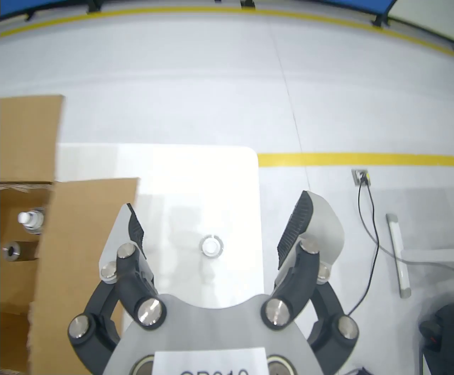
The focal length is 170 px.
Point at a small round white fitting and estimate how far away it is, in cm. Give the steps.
Pixel: (211, 245)
Edge pixels: (199, 246), (223, 246)
Span in the image = 223 - 199 = 24 px
Real span ≈ 4.9 cm
Depth = focal length * real span / span in the image = 170 * 4.9 / 24 = 34.7 cm
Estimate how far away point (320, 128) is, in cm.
118.3
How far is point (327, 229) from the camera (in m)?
0.08
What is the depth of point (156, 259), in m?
0.33
